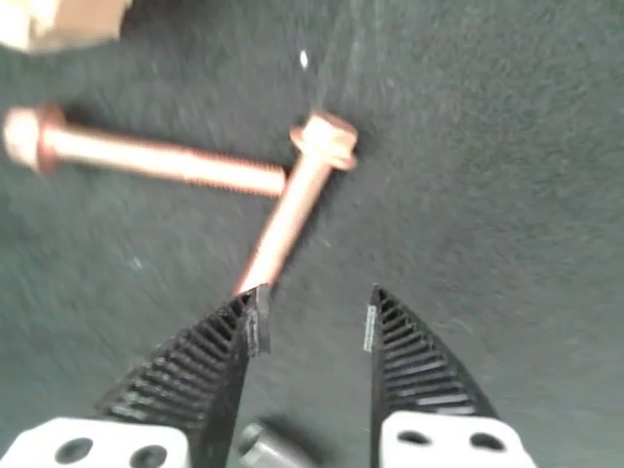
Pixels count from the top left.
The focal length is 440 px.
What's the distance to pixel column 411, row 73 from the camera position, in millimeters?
124mm
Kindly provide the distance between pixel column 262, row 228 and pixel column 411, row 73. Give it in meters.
0.065m
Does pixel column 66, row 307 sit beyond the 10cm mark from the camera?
Yes
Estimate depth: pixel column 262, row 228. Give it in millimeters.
143mm
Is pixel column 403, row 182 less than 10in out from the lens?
Yes
